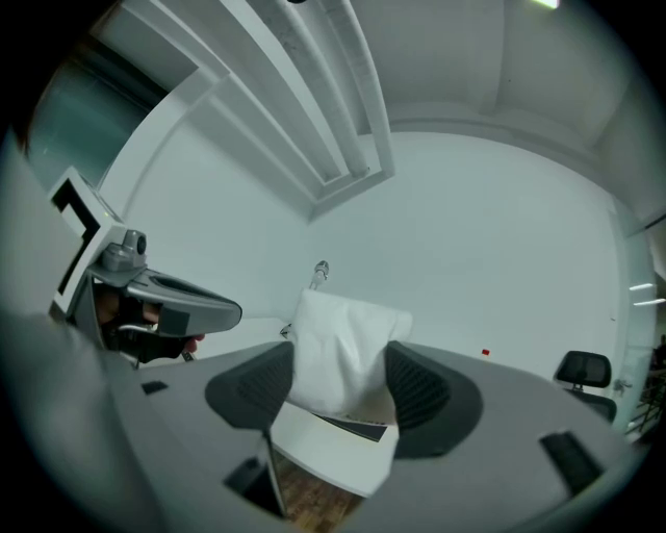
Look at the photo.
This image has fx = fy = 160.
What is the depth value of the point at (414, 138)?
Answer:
89.7 centimeters
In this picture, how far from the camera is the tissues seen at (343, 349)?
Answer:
9.6 centimeters
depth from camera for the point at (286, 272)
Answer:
99.9 centimeters
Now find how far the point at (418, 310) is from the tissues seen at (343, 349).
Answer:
71.4 centimeters
